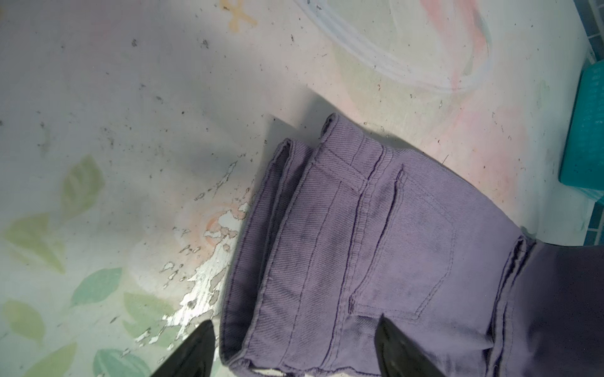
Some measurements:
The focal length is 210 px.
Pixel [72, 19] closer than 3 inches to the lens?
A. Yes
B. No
B.
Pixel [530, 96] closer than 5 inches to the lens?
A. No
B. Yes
A.
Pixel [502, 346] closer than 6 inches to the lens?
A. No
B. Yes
A.
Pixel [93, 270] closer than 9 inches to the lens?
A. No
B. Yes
B.
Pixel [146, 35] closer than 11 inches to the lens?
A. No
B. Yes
B.
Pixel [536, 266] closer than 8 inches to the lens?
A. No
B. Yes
A.
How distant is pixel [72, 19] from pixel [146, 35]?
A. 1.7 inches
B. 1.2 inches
B.
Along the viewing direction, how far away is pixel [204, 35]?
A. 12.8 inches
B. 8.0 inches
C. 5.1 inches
C.
